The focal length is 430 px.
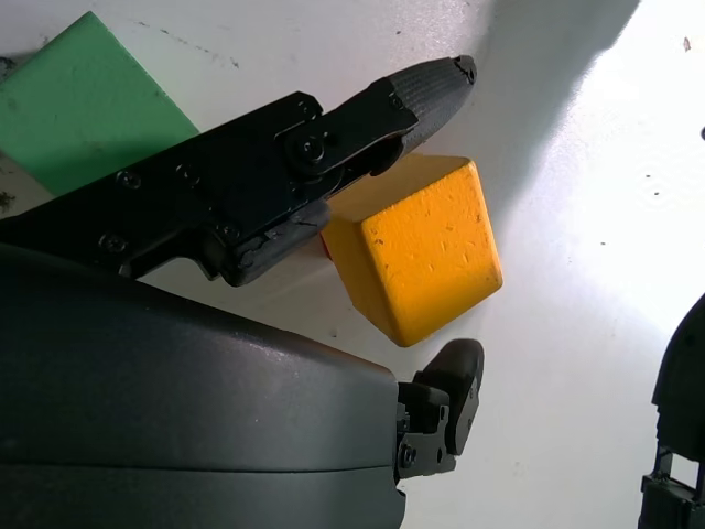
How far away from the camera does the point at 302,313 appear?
0.773 feet

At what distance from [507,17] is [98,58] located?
0.654 feet

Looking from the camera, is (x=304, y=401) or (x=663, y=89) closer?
(x=304, y=401)

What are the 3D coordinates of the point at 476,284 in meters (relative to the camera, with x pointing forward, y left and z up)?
(0.152, -0.040, -0.007)

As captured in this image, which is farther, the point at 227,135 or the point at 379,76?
the point at 379,76

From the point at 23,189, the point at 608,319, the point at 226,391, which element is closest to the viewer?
the point at 226,391

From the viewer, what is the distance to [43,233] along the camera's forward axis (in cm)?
6.5

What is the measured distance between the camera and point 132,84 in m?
0.13

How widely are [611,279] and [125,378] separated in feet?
1.12

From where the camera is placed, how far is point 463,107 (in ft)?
0.77

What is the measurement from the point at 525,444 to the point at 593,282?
0.457 feet

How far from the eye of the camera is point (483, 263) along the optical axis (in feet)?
0.49

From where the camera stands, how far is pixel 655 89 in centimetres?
28.1

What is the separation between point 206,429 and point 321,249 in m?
0.17

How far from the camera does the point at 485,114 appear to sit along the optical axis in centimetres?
24.0

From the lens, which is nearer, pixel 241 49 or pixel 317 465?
pixel 317 465

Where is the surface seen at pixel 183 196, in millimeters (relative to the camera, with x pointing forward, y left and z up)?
(76, 31, 12)

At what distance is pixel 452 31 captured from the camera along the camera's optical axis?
0.719 feet

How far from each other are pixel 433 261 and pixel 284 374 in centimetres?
8.1

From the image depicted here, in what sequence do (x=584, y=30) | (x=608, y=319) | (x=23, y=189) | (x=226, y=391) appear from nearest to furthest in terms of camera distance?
(x=226, y=391) → (x=23, y=189) → (x=584, y=30) → (x=608, y=319)

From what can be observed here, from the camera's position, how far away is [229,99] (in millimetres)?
190

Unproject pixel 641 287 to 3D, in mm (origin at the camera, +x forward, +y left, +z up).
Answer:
(333, -217, -17)

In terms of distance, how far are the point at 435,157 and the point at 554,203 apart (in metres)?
0.16
